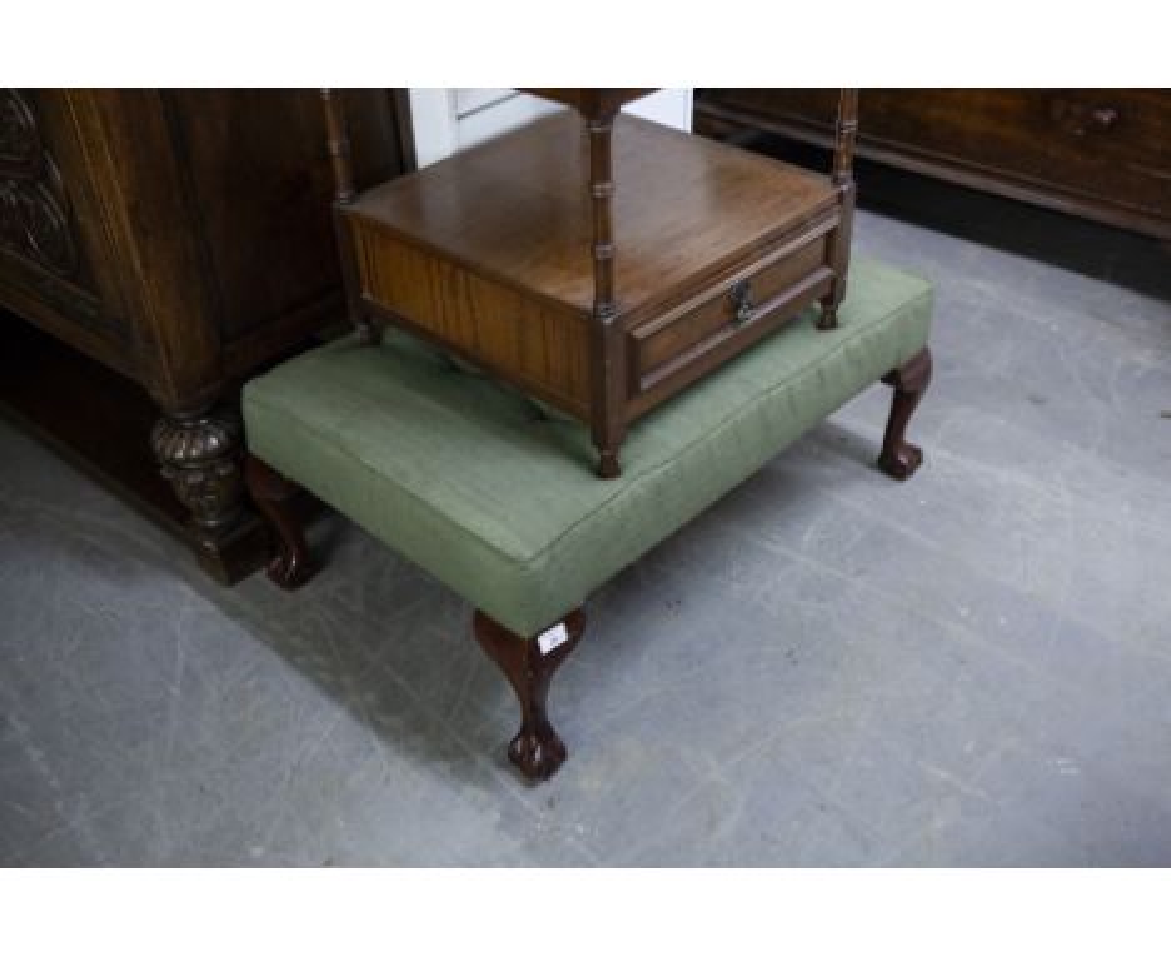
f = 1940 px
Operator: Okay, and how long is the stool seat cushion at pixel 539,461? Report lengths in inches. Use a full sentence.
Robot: From one end to the other, the stool seat cushion at pixel 539,461 is roughly 35.7 in.
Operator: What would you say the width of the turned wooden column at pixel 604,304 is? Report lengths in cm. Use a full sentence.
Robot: The turned wooden column at pixel 604,304 is roughly 2.8 cm across.
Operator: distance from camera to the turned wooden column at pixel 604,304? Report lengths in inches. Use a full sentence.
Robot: The z-distance from the camera to the turned wooden column at pixel 604,304 is 94.6 in.
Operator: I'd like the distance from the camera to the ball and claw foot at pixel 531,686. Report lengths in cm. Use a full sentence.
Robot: Relative to the camera, the ball and claw foot at pixel 531,686 sits at a depth of 253.6 cm.
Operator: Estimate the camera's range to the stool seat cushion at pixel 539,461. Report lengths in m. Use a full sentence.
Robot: The distance from the camera to the stool seat cushion at pixel 539,461 is 2.553 m.
